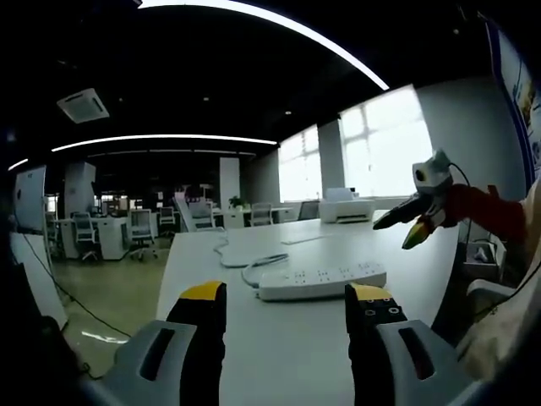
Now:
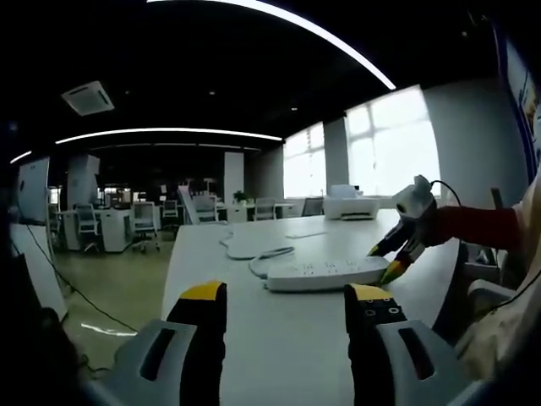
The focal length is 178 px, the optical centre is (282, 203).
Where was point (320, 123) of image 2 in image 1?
[315, 126]
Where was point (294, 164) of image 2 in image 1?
[289, 168]
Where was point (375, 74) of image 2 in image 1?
[368, 75]
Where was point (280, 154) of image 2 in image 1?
[275, 158]
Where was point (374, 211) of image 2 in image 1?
[369, 213]
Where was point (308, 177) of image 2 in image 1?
[303, 180]
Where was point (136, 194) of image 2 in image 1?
[133, 201]
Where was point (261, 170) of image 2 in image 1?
[257, 175]
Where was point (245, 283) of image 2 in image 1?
[239, 292]
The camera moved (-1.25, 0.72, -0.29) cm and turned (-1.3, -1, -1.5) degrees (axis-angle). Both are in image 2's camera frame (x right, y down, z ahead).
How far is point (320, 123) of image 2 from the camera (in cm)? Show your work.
Match in image 1: (315, 126)
Lens distortion: too large to triangulate
Depth ≈ 383.7 cm
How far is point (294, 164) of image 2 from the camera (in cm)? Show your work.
Match in image 1: (289, 168)
Lens distortion: small
Without the rotation = (289, 168) rotated by (1.3, 1, 1.5) degrees = (293, 164)
Shift in x = 293 - 294 = -1 px, too small to triangulate
Depth ≈ 479.3 cm
